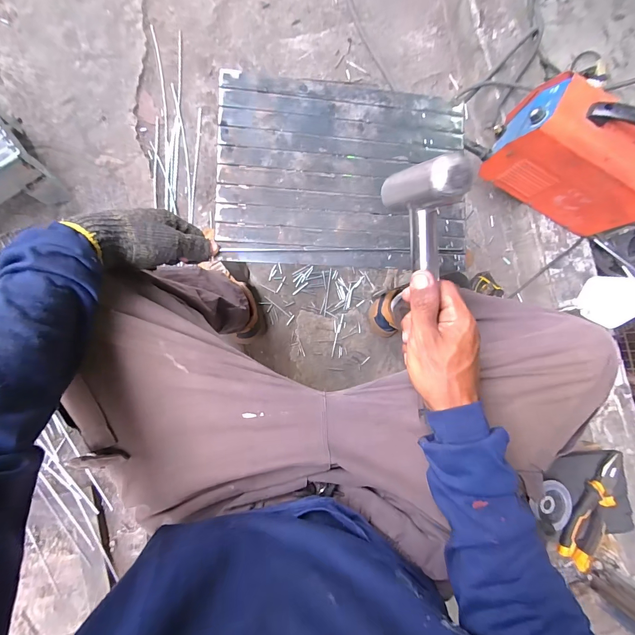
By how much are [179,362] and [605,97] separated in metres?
0.854

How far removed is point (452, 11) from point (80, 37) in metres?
0.962

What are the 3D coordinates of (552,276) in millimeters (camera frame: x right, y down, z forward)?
(596, -104, 810)

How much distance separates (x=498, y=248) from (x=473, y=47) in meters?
0.518

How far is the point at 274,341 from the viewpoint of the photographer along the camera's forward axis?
2.623 ft

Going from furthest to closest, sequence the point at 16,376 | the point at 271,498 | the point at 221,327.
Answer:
the point at 221,327 > the point at 271,498 > the point at 16,376

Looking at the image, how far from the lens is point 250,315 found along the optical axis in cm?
70.4

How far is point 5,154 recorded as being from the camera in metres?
0.606

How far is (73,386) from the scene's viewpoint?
0.308 m

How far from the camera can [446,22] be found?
0.891 metres

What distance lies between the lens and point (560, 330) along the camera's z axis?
1.286 ft

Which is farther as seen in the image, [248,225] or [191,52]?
[191,52]

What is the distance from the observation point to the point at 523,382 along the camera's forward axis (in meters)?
0.368

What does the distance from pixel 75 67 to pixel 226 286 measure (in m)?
0.684

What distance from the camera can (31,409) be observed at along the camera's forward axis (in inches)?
8.71

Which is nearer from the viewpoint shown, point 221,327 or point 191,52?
point 221,327

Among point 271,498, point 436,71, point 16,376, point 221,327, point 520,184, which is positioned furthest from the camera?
point 436,71

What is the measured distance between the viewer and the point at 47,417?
0.797 feet

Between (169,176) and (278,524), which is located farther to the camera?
(169,176)

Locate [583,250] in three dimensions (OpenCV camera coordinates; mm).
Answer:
(672, -170, 810)

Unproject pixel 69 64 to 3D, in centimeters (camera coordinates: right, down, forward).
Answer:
(-59.9, -61.0, 77.3)

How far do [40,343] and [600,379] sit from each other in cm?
54.2

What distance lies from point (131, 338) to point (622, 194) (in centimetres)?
89.4
